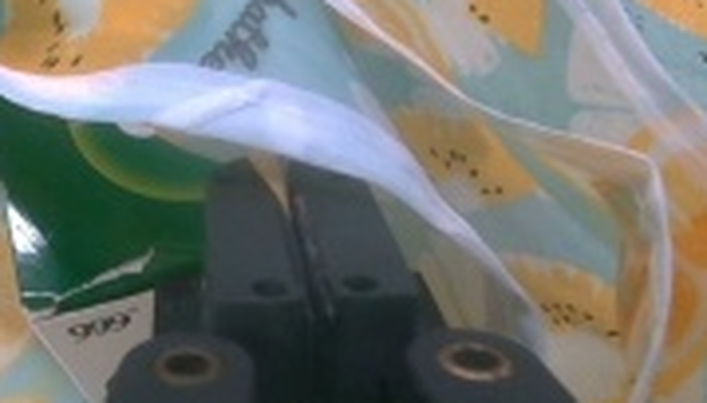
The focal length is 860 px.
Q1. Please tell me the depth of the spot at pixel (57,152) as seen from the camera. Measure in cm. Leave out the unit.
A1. 14.6

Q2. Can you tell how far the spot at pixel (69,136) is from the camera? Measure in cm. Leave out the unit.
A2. 14.7

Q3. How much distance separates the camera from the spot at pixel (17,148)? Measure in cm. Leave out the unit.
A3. 14.7

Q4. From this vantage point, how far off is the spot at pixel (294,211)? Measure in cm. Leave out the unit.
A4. 9.9

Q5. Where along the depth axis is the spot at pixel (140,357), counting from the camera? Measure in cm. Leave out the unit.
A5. 7.0

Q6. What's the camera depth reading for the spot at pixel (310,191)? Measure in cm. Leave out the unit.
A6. 10.2

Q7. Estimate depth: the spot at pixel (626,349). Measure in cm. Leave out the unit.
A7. 20.3

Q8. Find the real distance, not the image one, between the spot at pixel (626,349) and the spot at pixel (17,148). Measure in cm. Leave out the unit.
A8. 13.8

